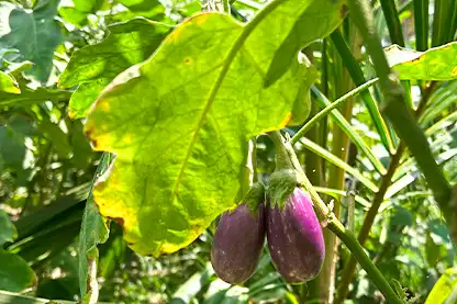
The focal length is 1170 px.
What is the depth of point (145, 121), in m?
0.681
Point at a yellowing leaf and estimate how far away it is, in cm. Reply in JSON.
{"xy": [203, 115], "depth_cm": 69.5}
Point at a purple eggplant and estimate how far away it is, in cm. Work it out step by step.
Location: (292, 229)
Edge pixels: (280, 170), (302, 281)
Size in the image = sqrt((302 - 280)^2 + (281 - 170)^2) = 113 px
True size: about 8.4 cm
Distance from the camera = focal length * true size / size in the image = 1170 * 8.4 / 113 = 87.0 cm
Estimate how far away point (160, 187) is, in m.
0.727
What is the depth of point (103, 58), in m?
0.877
